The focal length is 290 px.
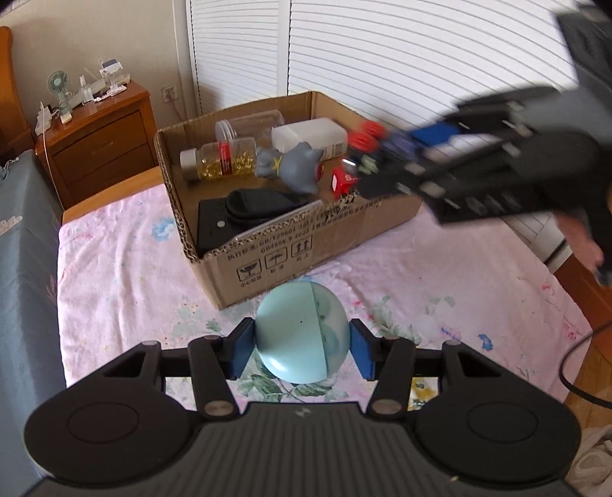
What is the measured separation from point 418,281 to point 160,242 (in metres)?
0.28

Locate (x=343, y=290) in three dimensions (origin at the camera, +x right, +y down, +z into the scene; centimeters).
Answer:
(3.7, 3.1, 26.2)

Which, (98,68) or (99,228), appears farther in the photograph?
(98,68)

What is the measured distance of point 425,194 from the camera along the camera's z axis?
114 millimetres

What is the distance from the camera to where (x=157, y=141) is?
11.49 inches

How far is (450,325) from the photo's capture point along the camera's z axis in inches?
9.48

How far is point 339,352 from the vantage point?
13.3cm

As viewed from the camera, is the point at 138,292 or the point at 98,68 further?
the point at 98,68

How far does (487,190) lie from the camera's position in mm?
91

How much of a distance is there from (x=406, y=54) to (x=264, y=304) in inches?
21.61

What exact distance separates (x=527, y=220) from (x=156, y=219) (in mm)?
616

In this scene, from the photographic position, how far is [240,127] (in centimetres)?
34.0

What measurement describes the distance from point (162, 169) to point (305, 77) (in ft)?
1.88

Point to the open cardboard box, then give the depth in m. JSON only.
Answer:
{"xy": [268, 264], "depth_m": 0.228}

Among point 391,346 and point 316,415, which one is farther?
point 391,346

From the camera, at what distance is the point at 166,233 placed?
295 millimetres

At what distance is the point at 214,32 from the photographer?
83.5 centimetres

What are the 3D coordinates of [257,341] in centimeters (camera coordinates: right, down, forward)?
(-2.3, 4.3, 13.8)
